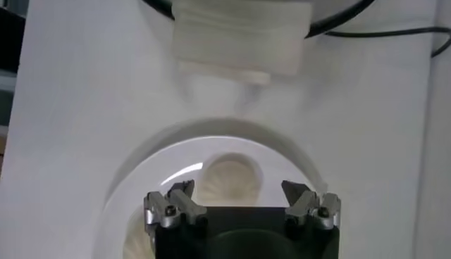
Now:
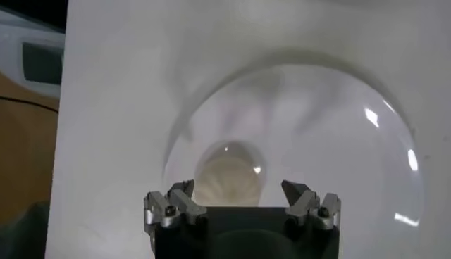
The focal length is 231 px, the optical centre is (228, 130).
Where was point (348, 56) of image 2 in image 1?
[266, 120]
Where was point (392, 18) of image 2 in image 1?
[301, 87]
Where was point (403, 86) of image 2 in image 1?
[316, 143]
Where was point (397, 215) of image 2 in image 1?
out of view
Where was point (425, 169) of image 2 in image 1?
[343, 217]
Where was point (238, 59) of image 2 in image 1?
[168, 125]
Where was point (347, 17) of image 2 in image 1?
[263, 87]
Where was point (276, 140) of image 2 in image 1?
[204, 196]
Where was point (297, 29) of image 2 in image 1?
[219, 98]
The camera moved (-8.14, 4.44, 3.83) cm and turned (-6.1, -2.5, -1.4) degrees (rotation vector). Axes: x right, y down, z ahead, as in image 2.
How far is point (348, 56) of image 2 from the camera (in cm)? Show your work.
Match in image 1: (266, 120)
Lens distortion: small
Without the rotation = (266, 120) rotated by (6.1, 2.5, 1.4) degrees = (277, 96)
Parallax in x = 277 - 348 = -71 px
Pixels from centre = 277 - 228 = 49 px
Depth = (focal length × move right - pixels from centre × move ahead) / parallax = (231 × (-8.14) - 49 × 3.83) / (-71) = (-1880.34 - 187.67) / (-71) = -2068.01 / (-71) = 29.1 cm
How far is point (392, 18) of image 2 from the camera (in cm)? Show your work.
Match in image 1: (301, 87)
Lens distortion: small
Without the rotation = (301, 87) rotated by (6.1, 2.5, 1.4) degrees = (316, 62)
Parallax in x = 316 - 392 = -76 px
Pixels from centre = 316 - 228 = 88 px
Depth = (focal length × move right - pixels from centre × move ahead) / parallax = (231 × (-8.14) - 88 × 3.83) / (-76) = (-1880.34 - 337.04) / (-76) = -2217.38 / (-76) = 29.2 cm
